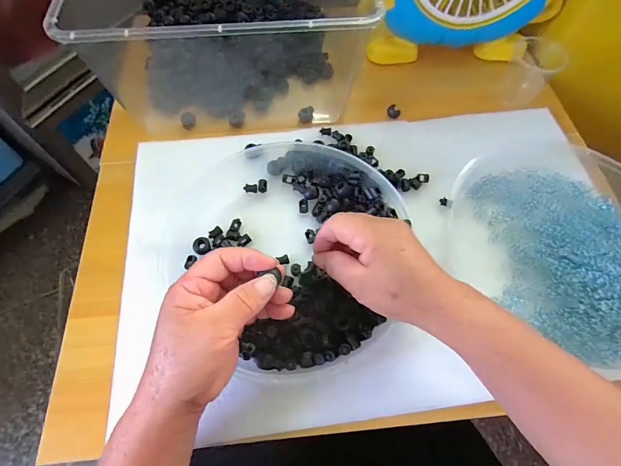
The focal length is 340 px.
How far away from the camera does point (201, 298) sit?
0.229 metres

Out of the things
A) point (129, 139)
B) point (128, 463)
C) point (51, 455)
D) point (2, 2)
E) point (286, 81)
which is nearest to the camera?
point (128, 463)

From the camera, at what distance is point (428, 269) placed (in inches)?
9.24

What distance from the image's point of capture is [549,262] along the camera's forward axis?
0.344 meters

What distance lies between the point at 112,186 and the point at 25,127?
714 millimetres

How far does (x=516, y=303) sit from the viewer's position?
328 millimetres

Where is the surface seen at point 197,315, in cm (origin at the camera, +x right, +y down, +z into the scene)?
(-7.3, 5.3, 21.9)

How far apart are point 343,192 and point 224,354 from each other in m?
0.208

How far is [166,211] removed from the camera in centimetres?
37.0

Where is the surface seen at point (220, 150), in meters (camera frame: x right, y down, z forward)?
(-0.109, -0.101, 0.413)

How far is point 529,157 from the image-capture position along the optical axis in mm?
417

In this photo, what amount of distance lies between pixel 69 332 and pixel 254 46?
413 mm

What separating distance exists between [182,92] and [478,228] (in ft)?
1.375

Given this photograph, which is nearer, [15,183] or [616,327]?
[616,327]

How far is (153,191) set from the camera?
38.6cm

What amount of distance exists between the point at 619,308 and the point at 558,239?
0.080 meters

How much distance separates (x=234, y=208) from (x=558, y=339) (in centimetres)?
34.1

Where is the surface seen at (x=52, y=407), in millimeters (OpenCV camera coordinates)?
(-227, 153, 299)

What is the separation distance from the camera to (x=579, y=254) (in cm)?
34.6

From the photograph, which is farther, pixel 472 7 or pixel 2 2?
pixel 2 2

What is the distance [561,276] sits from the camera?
0.338 m

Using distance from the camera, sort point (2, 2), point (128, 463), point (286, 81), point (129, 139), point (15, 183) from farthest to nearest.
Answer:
point (15, 183), point (2, 2), point (286, 81), point (129, 139), point (128, 463)

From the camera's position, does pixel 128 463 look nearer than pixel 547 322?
Yes
